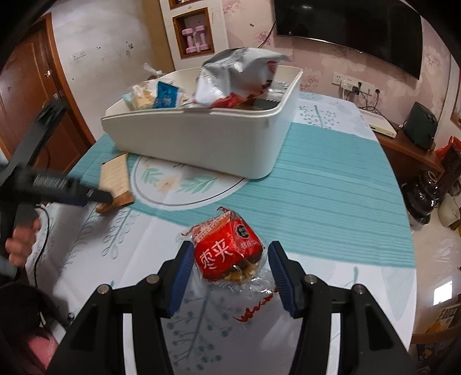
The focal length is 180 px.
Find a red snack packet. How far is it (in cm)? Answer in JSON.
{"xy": [228, 246], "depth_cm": 10.0}
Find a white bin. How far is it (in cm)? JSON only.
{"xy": [239, 142], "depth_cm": 15.5}
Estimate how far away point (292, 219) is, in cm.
16.2
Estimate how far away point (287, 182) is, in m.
0.191
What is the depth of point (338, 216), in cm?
15.7
